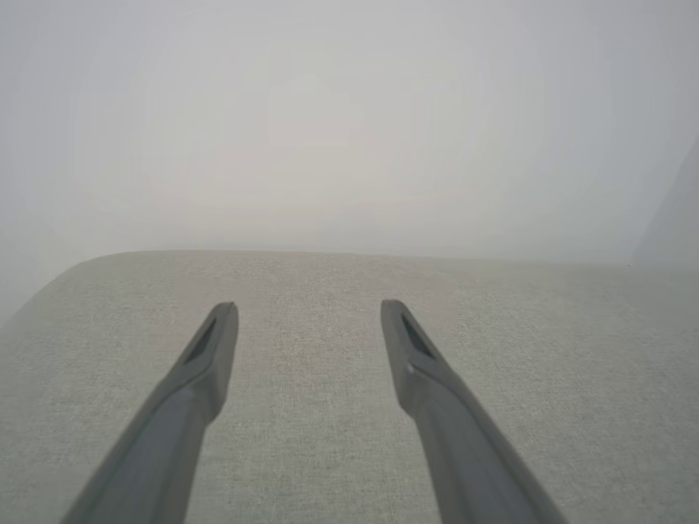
- Between pixel [265, 337] and pixel [267, 221], which is at greater depth?
- Pixel [267, 221].
- Between pixel [607, 40] and pixel [559, 166], which is at greater depth?
- Pixel [559, 166].
- Between pixel [84, 310] and pixel [614, 401], which is at greater depth?
- Pixel [84, 310].
- Measure pixel [559, 166] to pixel [614, 401], straight line. I need it in meters.
- 0.494 metres.
- What's the 3D distance pixel [265, 337] to pixel [105, 167]? I need it in meters.
- 0.432 metres.
